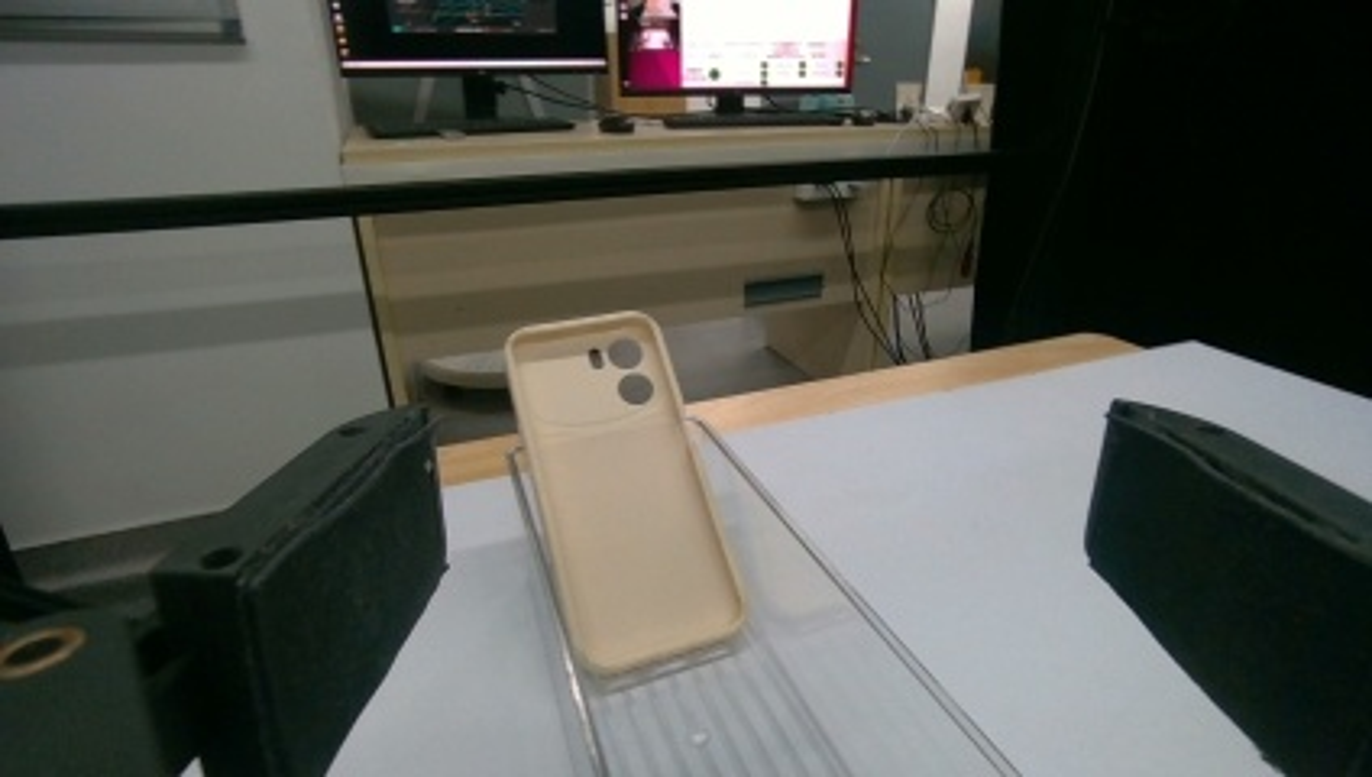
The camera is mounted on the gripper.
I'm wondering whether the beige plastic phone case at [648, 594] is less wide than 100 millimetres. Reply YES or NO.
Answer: YES
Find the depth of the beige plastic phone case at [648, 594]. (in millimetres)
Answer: ~313 millimetres
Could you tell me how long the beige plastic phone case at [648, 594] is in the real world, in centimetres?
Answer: ~16.8 centimetres
